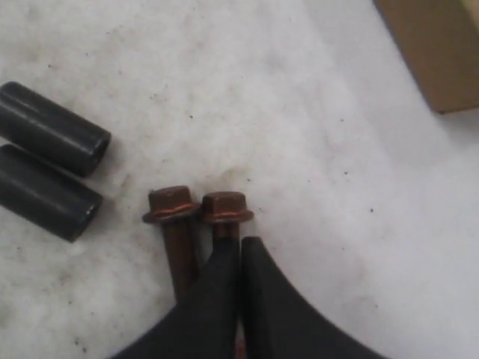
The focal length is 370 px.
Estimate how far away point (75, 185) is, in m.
0.12
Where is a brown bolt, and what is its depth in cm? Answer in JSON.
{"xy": [225, 209], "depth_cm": 12.0}
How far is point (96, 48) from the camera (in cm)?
13.5
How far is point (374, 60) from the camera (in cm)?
15.9
